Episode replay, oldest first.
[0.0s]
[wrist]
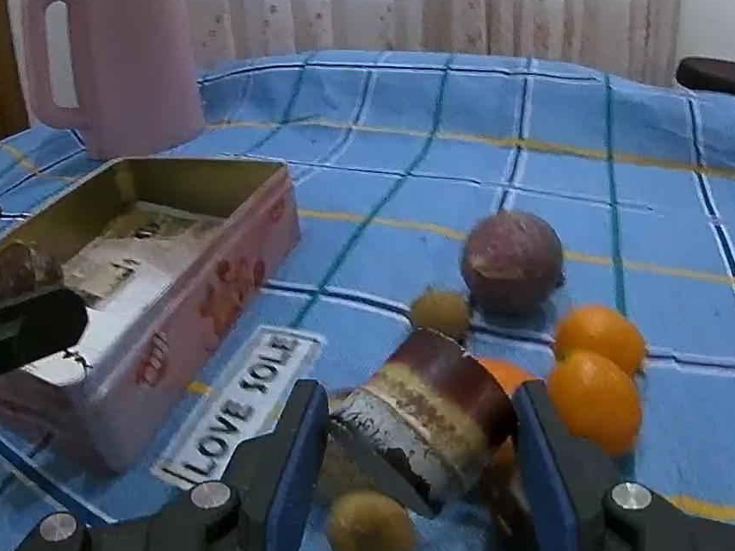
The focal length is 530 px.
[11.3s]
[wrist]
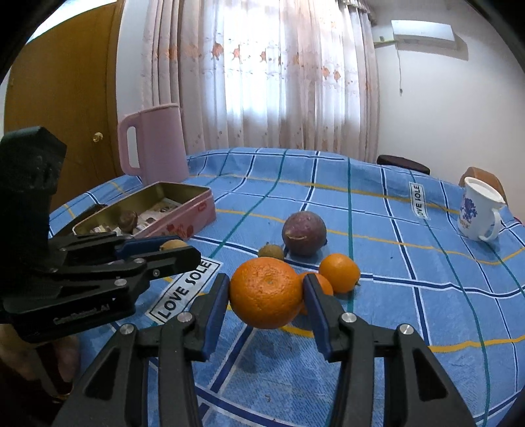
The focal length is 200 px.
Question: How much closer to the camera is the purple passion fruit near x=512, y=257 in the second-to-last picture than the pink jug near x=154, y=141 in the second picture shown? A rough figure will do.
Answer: 0.18 m

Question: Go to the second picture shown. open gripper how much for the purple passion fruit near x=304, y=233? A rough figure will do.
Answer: 0.05 m

